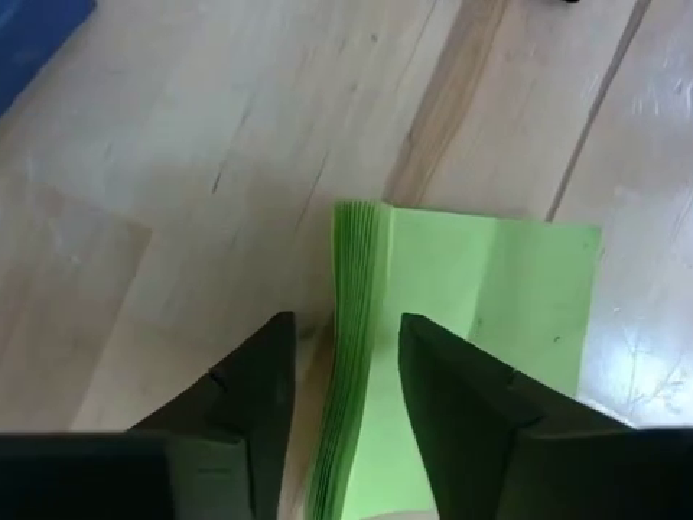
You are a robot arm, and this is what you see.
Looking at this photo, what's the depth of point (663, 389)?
Approximately 13.9 cm
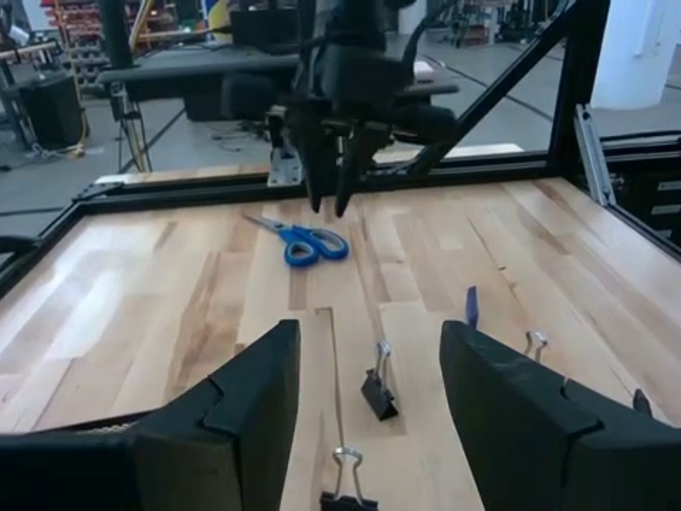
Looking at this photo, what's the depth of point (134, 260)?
Approximately 55.4 cm
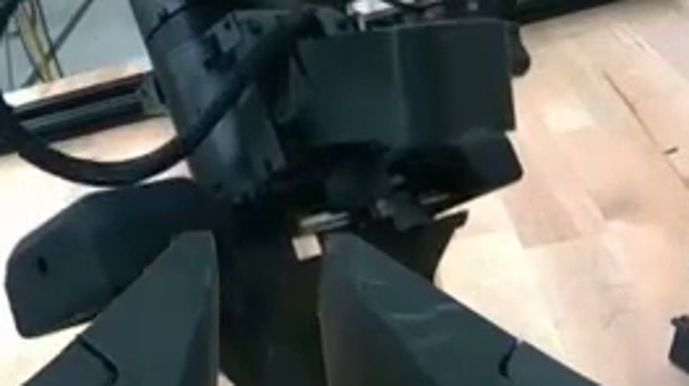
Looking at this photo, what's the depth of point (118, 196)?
Approximately 20.9 cm
